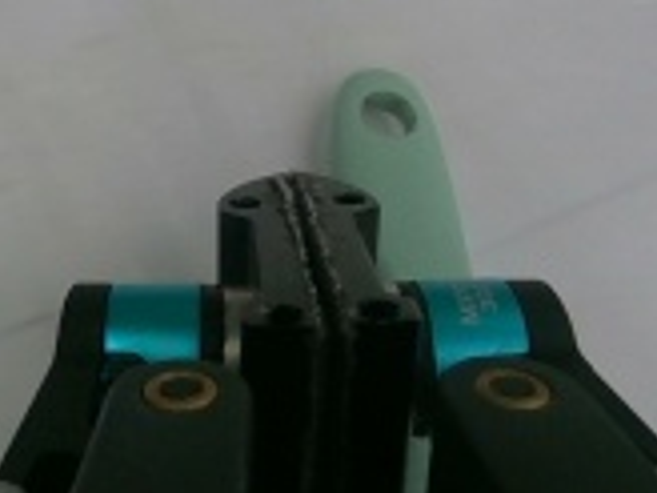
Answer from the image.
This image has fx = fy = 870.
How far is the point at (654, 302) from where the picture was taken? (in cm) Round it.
It's 12 centimeters away.

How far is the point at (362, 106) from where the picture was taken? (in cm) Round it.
It's 12 centimeters away.

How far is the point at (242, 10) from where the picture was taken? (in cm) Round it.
It's 13 centimeters away.

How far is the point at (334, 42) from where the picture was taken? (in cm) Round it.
It's 13 centimeters away.

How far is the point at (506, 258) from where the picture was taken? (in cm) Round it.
It's 12 centimeters away.

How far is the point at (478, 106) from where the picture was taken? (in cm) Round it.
It's 13 centimeters away.

